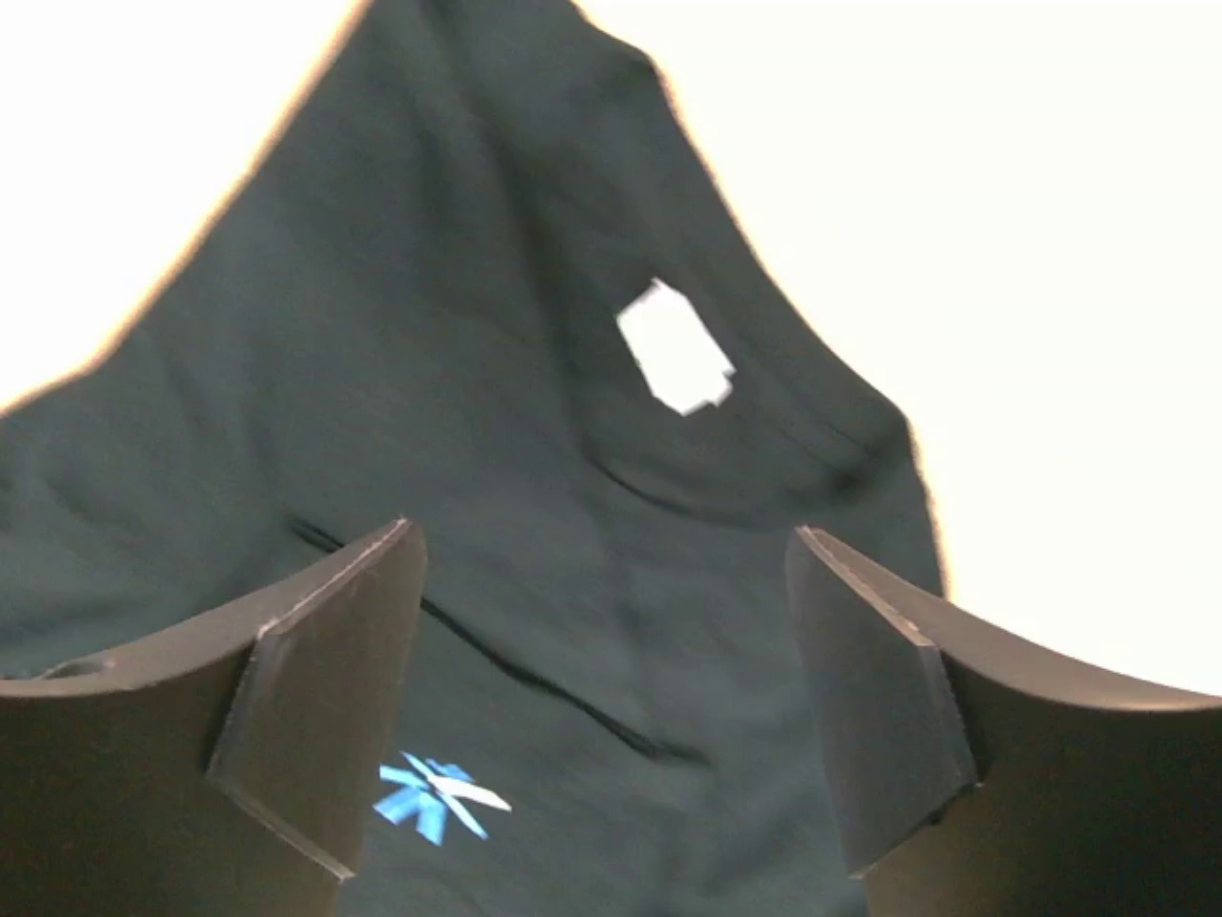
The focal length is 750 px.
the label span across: 0.024 meters
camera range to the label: 0.238 meters
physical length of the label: 0.039 meters
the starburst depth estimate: 0.294 meters
